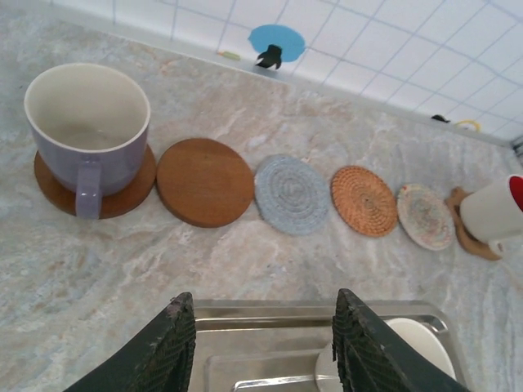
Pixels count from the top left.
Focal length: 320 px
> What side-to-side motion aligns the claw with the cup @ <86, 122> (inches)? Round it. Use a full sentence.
The horizontal offset in the image from the tool tip to the cup @ <86, 122> is 7 in to the left.
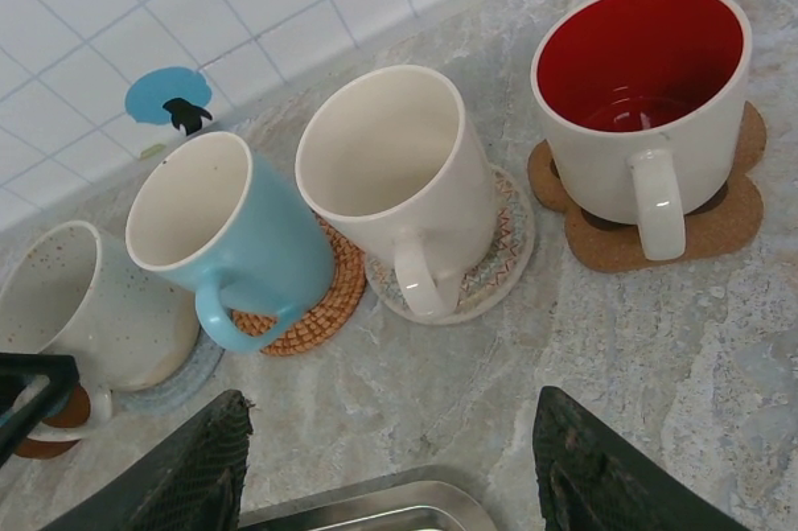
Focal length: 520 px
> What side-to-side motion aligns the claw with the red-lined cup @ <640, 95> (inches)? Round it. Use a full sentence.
The horizontal offset in the image from the tool tip to the red-lined cup @ <640, 95> is 5 in to the right.
